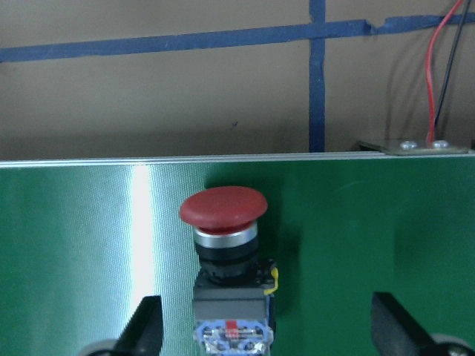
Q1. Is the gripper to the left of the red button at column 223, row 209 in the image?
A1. no

